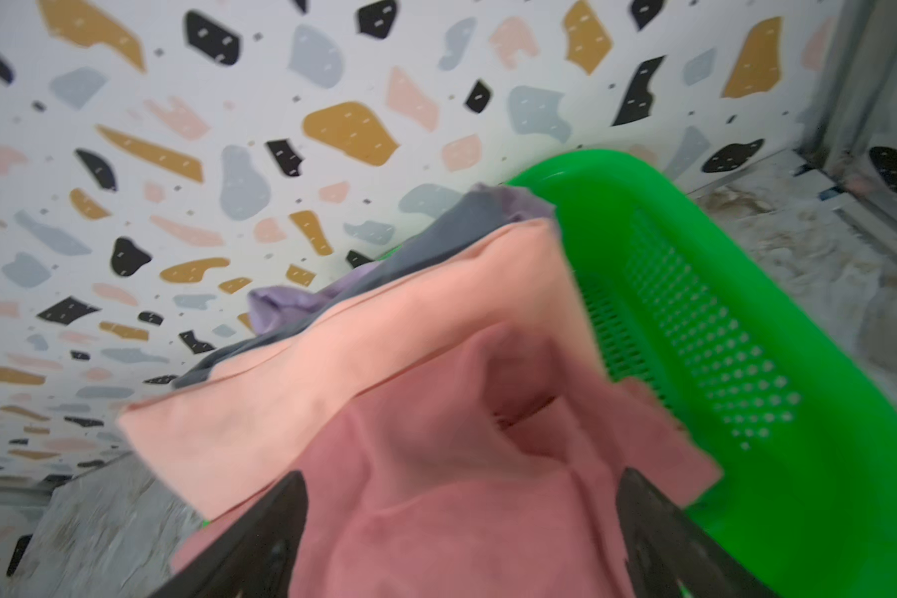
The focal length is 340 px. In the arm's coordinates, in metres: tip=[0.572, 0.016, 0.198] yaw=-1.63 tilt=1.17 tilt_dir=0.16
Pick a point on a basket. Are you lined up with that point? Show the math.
Basket: at (742, 310)
Where the gripper would land, going straight down: (524, 510)
Error right in the picture ≈ 0.105 m
Error up in the picture ≈ 0.068 m
Picture right, in the arm's axes = (cos(yaw), sin(yaw)) = (cos(-1.63), sin(-1.63)) = (-0.059, -0.998)
Picture up, in the arm's axes = (-sin(yaw), cos(yaw)) = (0.998, -0.059)
Move = error right × picture right + error up × picture up = 0.105 × (-0.059, -0.998) + 0.068 × (0.998, -0.059) = (0.062, -0.109) m
Target = tip + move = (0.572, 0.016) + (0.062, -0.109) = (0.634, -0.093) m
Distance to move = √(0.062² + (-0.109)²) = 0.125 m
Lined up (within 0.02 m)? 0.125 ≥ 0.02, so no
